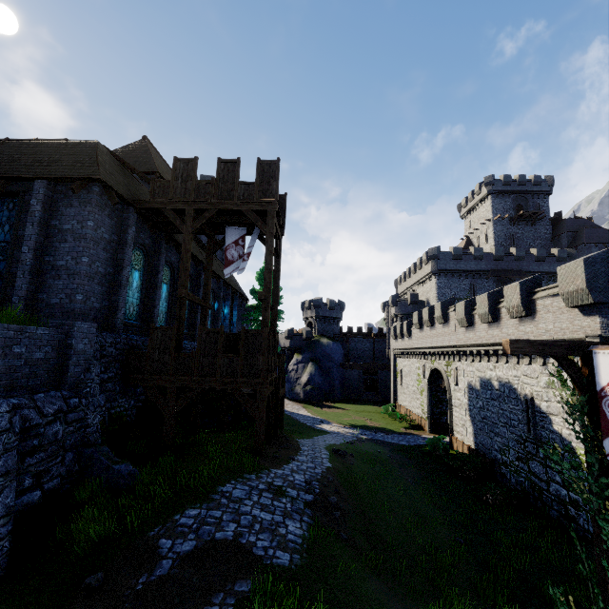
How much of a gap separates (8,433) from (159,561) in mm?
4643

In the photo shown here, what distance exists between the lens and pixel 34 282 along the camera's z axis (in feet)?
38.6

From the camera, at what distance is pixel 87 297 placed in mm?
12109

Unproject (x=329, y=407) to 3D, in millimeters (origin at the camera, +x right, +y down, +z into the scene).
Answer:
(3496, 14315, 42219)

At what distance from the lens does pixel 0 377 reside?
8.02m

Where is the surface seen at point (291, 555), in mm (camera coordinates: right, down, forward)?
(-297, 5803, 7047)

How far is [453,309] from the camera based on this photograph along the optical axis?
24.6 meters

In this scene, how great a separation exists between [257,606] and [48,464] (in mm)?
7003

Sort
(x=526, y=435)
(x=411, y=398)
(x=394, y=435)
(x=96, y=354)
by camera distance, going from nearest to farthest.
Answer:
(x=96, y=354) < (x=526, y=435) < (x=394, y=435) < (x=411, y=398)

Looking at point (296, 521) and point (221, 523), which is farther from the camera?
point (296, 521)

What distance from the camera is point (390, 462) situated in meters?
20.0

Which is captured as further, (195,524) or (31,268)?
(31,268)

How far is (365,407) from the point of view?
42375 millimetres

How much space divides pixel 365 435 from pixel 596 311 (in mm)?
20977

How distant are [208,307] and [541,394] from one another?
1798cm

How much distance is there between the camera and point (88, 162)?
12.9 metres

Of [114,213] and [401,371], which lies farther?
[401,371]

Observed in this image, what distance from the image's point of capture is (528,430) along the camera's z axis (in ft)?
53.8

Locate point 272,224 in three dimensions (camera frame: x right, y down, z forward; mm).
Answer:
(-1458, -3678, 13930)

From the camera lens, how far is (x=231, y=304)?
108ft

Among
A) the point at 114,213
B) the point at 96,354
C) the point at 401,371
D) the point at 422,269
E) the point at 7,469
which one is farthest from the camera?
the point at 422,269

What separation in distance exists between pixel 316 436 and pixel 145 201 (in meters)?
21.8

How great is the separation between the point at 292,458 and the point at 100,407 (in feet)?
25.0
